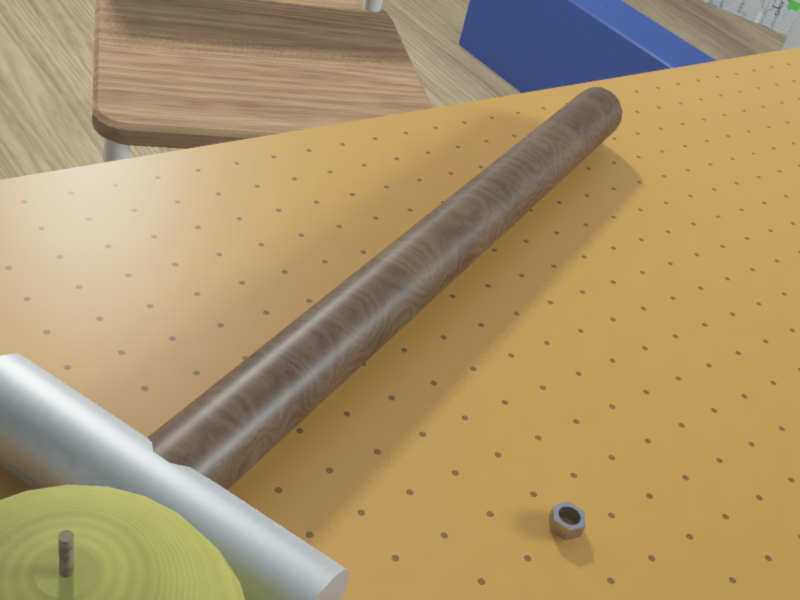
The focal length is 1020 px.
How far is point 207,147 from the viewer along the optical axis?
1.389 feet

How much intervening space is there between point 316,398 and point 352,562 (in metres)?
0.05

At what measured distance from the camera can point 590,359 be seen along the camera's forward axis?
14.41 inches

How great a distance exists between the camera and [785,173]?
1.680 feet

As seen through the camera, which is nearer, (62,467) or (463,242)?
(62,467)

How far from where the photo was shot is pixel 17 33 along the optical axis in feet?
7.32

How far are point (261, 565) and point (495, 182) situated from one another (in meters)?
0.20

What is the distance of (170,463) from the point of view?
25.9 centimetres

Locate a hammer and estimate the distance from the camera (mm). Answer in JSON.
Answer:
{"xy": [286, 373], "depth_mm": 293}

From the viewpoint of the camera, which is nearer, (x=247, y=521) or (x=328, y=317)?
(x=247, y=521)

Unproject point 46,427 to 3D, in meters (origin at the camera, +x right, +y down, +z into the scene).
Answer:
(-0.090, 0.033, 0.260)

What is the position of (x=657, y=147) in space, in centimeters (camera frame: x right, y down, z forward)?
(12.8, -7.6, 50.6)

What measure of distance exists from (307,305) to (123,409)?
0.08 metres

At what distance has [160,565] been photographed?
0.616ft

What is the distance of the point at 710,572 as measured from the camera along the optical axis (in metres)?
0.30

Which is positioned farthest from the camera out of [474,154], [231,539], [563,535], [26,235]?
[474,154]

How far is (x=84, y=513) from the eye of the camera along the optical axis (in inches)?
7.57

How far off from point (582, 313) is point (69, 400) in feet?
0.65
